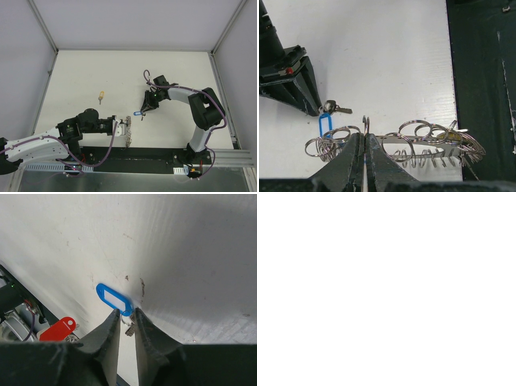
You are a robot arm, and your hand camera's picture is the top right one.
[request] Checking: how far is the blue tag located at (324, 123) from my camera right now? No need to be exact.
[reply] 37 cm
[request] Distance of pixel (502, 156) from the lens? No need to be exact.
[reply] 29 cm
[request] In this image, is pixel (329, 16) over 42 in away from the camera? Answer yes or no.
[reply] no
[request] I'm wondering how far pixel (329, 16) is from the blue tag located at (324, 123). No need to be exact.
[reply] 21 cm
